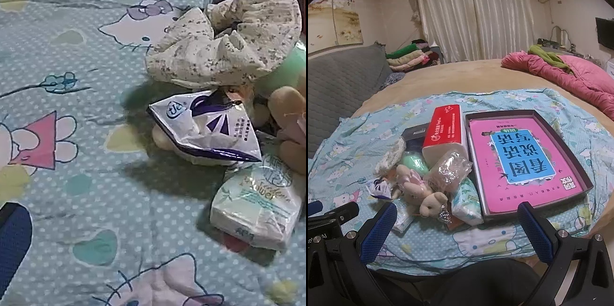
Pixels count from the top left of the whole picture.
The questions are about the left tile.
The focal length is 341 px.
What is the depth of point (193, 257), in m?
0.196
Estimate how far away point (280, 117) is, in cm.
20.4
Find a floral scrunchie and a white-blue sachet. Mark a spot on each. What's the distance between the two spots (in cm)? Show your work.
Floral scrunchie: pixel (232, 36), depth ~ 20.6 cm
White-blue sachet: pixel (204, 125), depth ~ 19.4 cm
Gap in the image plane ~ 5.7 cm
Depth gap = 20.6 - 19.4 = 1.2 cm
Distance = sqrt(gap in the image plane**2 + depth gap**2) = sqrt(5.7**2 + 1.2**2) = 5.8 cm
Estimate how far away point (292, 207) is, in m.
0.195
